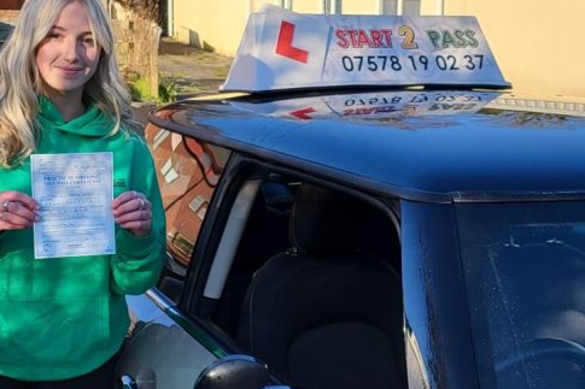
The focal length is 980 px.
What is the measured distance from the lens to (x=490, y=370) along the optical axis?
1663mm

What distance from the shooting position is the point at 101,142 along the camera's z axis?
7.86ft

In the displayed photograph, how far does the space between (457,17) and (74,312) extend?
2088 mm

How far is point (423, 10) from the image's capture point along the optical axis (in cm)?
1678

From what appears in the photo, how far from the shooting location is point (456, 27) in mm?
3580

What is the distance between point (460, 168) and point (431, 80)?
1648 millimetres

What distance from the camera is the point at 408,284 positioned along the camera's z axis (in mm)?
1734

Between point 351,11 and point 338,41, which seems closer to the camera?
point 338,41

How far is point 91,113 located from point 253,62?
0.79 m

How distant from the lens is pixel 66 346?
93.0 inches

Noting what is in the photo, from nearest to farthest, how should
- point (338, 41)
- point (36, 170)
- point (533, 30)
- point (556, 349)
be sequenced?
point (556, 349)
point (36, 170)
point (338, 41)
point (533, 30)

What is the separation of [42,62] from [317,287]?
0.92 meters

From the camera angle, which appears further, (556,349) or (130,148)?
(130,148)

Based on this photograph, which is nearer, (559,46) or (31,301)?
(31,301)

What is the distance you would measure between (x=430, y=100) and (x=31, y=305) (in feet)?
3.96

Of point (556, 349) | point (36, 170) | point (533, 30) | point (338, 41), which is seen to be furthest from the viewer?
point (533, 30)

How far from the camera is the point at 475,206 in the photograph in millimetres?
1738

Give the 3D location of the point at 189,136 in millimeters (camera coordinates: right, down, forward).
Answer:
(-292, -165, 2779)

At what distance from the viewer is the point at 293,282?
101 inches

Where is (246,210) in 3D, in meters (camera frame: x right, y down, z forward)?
(-0.12, 0.04, 2.61)

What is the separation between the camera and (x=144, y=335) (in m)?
2.69

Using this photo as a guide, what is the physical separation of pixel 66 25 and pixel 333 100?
2.65 ft

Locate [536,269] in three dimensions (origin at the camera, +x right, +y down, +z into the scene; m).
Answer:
(0.46, 0.14, 1.83)
